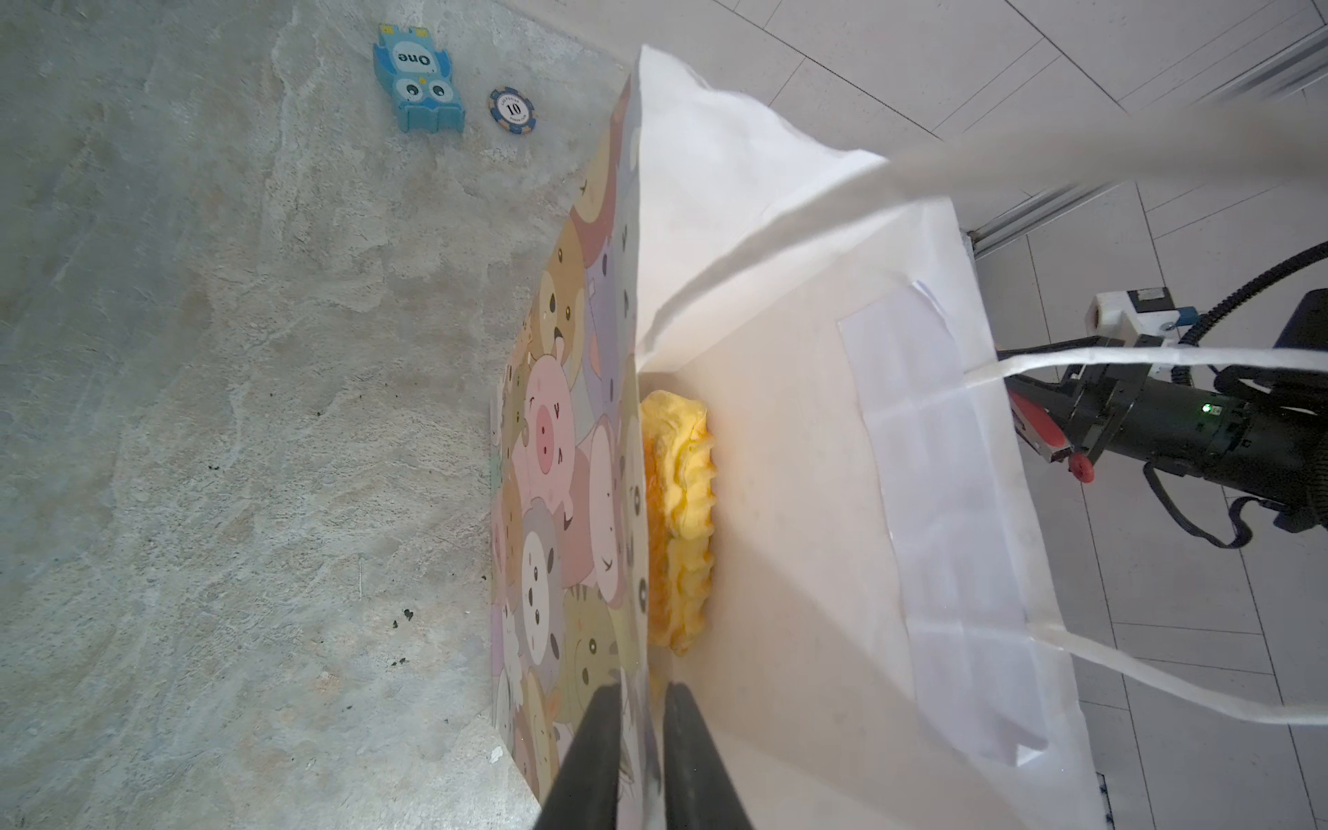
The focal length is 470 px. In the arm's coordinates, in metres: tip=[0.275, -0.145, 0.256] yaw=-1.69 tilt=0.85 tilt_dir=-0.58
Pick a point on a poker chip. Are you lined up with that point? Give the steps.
Poker chip: at (512, 109)
Where the gripper would land if lowered vertically: (567, 664)
Offset right in the image ≈ -0.004 m
Offset up in the image ≈ 0.379 m
Image right, in the arm's axes = (cos(yaw), sin(yaw)) = (cos(-1.69), sin(-1.69)) = (-0.119, -0.993)
Image up, in the arm's axes = (-sin(yaw), cos(yaw)) = (0.993, -0.119)
Move = offset right × image right + offset up × image up = -0.004 × (-0.119, -0.993) + 0.379 × (0.993, -0.119) = (0.377, -0.041) m
New position = tip + move = (0.275, -0.145) + (0.377, -0.041) = (0.652, -0.186) m
Distance to move = √(0.377² + (-0.041)²) = 0.379 m
Lined up (within 0.02 m)? 0.379 ≥ 0.02, so no
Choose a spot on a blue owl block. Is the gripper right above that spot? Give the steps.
Blue owl block: at (419, 78)
Where the gripper would land if lowered vertically: (567, 664)
Offset right in the image ≈ -0.074 m
Offset up in the image ≈ 0.358 m
Image right, in the arm's axes = (cos(yaw), sin(yaw)) = (cos(-1.69), sin(-1.69)) = (-0.119, -0.993)
Image up, in the arm's axes = (-sin(yaw), cos(yaw)) = (0.993, -0.119)
Move = offset right × image right + offset up × image up = -0.074 × (-0.119, -0.993) + 0.358 × (0.993, -0.119) = (0.364, 0.031) m
New position = tip + move = (0.275, -0.145) + (0.364, 0.031) = (0.639, -0.114) m
Distance to move = √(0.364² + 0.031²) = 0.365 m
Lined up (within 0.02 m)? 0.365 ≥ 0.02, so no
